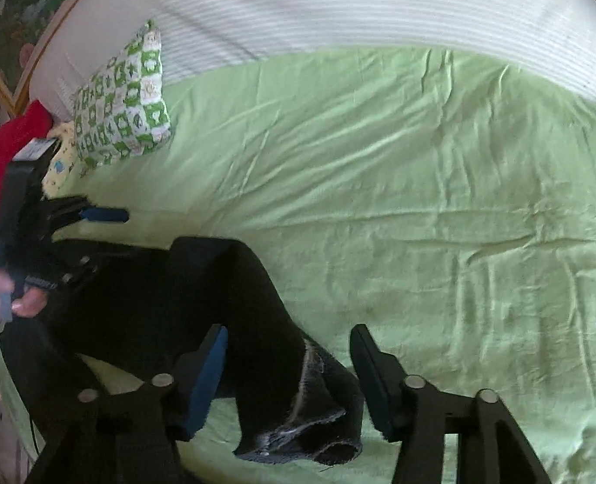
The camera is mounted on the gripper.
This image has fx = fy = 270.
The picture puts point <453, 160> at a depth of 19.4 cm.
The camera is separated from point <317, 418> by 8.7 cm.
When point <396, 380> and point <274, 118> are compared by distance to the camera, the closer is point <396, 380>.
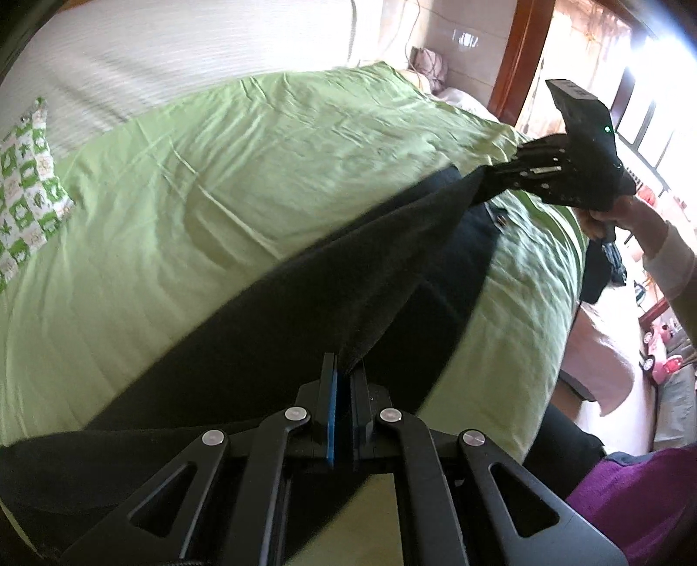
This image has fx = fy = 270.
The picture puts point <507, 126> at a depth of 45.1 cm.
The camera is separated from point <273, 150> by 32.1 cm.
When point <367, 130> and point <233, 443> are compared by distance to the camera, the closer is point <233, 443>.
